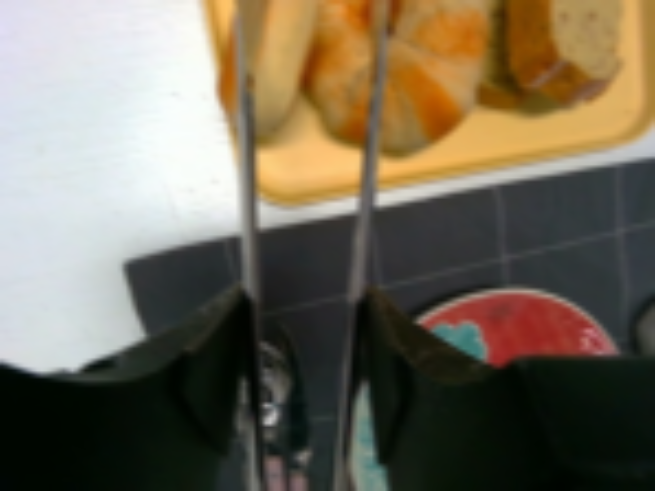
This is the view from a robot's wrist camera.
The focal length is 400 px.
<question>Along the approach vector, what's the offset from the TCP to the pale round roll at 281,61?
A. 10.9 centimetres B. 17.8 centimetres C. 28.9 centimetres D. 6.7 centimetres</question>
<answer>A. 10.9 centimetres</answer>
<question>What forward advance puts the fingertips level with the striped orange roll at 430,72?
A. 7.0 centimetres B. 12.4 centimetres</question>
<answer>B. 12.4 centimetres</answer>
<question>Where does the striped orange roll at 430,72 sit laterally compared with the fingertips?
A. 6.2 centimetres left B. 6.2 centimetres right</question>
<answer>B. 6.2 centimetres right</answer>
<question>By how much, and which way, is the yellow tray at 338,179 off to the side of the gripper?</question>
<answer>1.7 centimetres right</answer>
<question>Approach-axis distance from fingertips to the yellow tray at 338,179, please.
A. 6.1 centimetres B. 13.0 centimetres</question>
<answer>B. 13.0 centimetres</answer>
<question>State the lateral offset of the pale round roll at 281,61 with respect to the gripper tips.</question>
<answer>1.4 centimetres left</answer>
